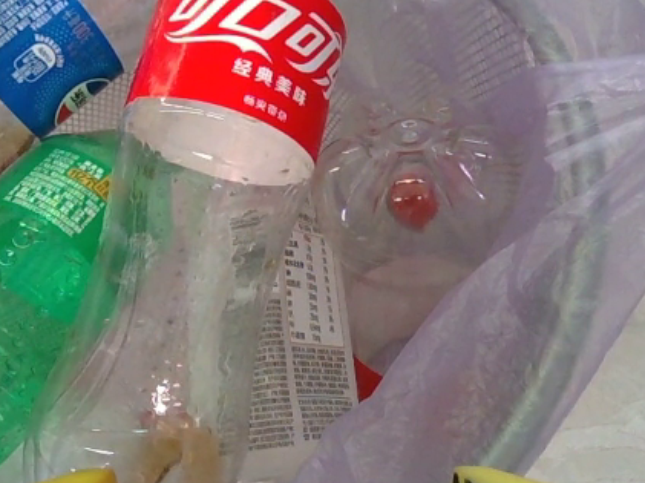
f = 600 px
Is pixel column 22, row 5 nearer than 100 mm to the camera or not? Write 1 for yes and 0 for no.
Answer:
0
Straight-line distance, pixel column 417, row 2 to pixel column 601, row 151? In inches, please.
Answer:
Roughly 3.6 in.
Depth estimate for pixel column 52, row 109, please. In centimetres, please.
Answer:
That's 20.6 cm.
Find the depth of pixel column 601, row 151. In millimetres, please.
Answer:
It's roughly 152 mm from the lens.
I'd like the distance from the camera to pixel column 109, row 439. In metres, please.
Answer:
Somewhere near 0.134 m.
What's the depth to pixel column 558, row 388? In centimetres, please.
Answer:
It's 13.4 cm away.
